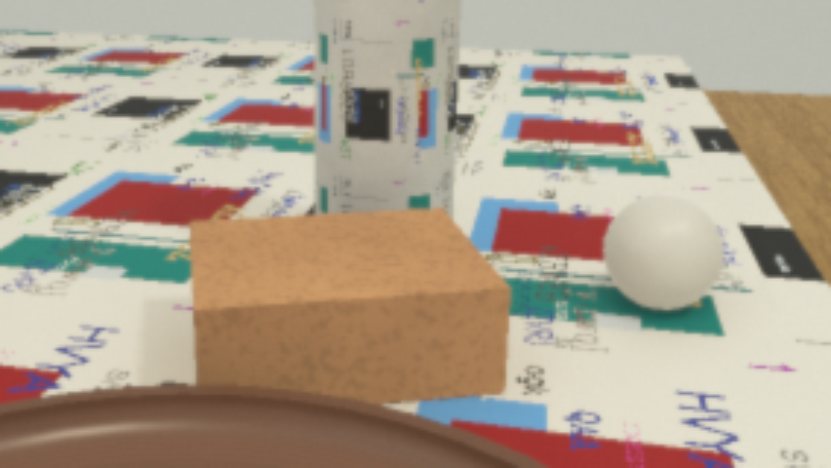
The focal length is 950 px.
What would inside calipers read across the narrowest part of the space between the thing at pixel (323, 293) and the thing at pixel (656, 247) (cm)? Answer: around 5.3 cm
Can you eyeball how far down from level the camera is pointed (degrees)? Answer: around 20°
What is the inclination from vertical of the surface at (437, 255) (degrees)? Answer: around 90°
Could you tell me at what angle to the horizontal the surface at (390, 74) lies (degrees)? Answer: around 90°
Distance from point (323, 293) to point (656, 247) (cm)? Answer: around 12.0 cm
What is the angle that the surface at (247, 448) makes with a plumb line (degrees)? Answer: around 66°
